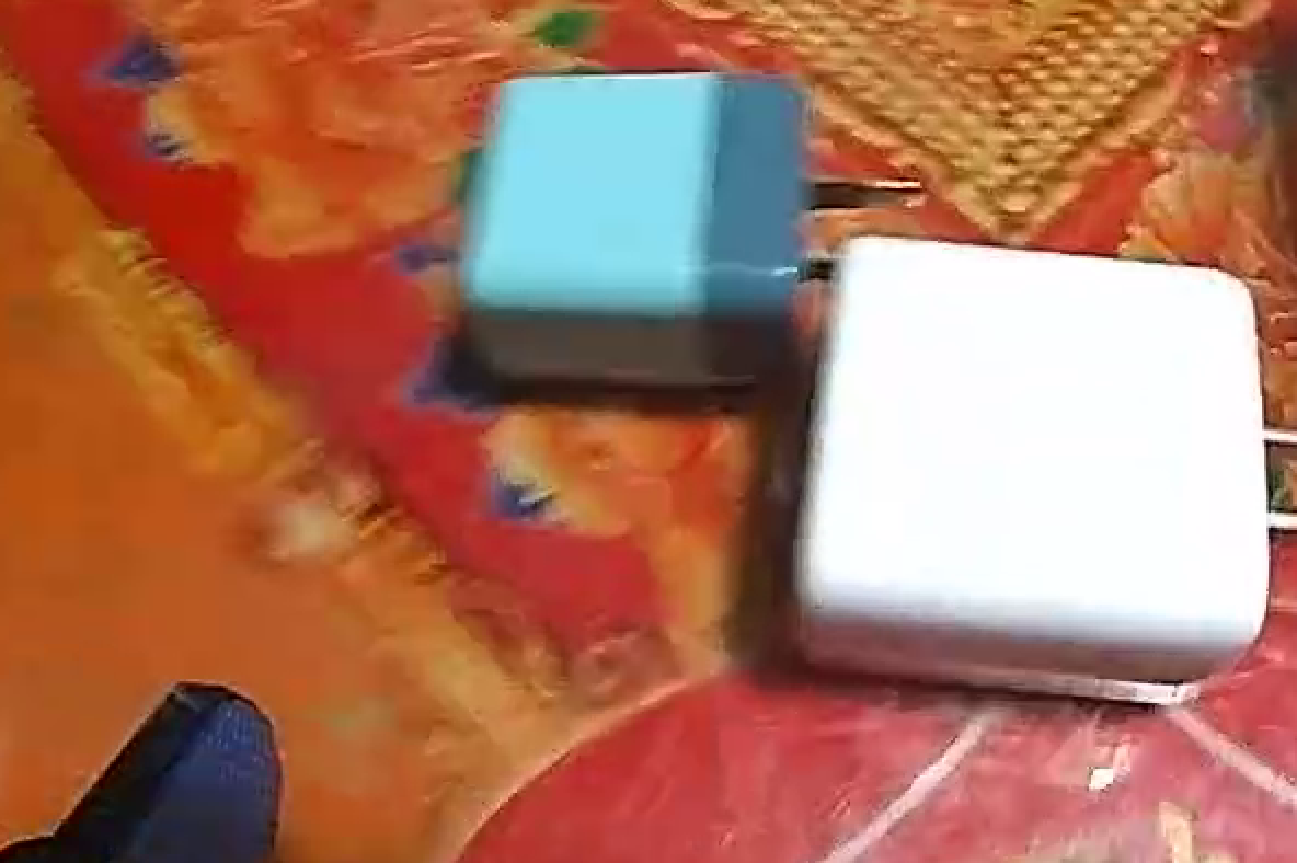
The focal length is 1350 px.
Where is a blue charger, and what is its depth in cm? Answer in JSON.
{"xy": [636, 226], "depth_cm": 19.3}
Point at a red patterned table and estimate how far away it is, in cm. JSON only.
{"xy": [55, 465], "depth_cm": 19.8}
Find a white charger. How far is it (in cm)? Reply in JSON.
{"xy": [1028, 489], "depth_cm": 16.9}
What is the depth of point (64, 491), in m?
0.196
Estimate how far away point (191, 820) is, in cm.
8.8
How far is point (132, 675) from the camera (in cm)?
18.1
